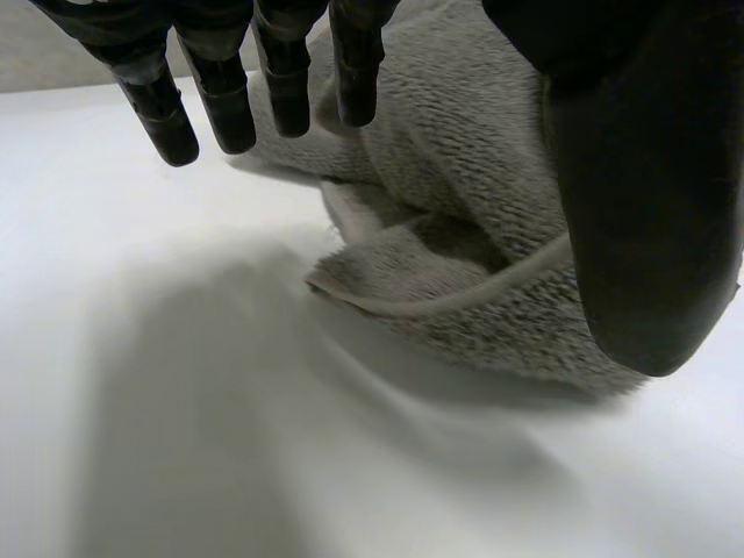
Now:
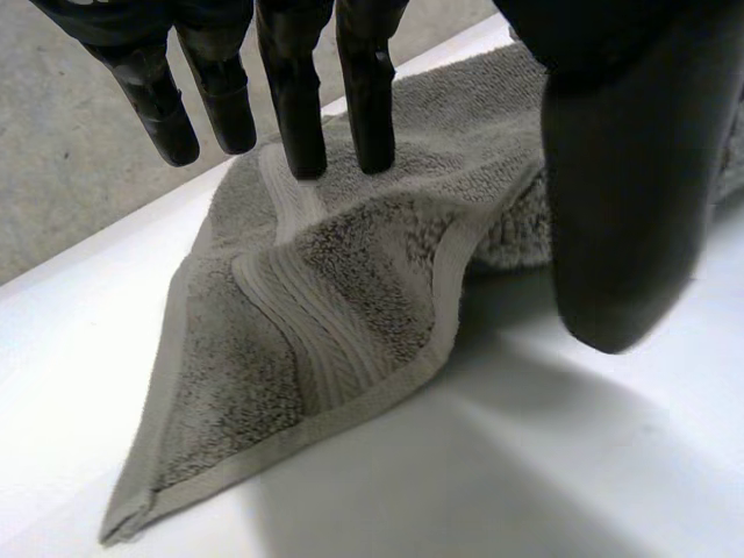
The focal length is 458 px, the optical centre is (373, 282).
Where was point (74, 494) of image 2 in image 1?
out of view
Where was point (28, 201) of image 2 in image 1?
out of view
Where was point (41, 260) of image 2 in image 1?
out of view
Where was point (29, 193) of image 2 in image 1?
out of view
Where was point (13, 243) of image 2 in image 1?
out of view
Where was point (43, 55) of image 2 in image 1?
out of view
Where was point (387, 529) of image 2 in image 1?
out of view
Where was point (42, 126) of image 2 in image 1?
out of view
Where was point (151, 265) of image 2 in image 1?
out of view
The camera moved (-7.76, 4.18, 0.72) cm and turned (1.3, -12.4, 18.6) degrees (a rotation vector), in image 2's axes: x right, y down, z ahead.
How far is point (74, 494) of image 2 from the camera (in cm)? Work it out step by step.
In image 1: out of view, so can't triangulate
Depth by eye ≈ 23.0 cm
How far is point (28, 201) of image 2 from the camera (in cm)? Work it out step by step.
In image 1: out of view, so can't triangulate
Depth by eye ≈ 57.1 cm
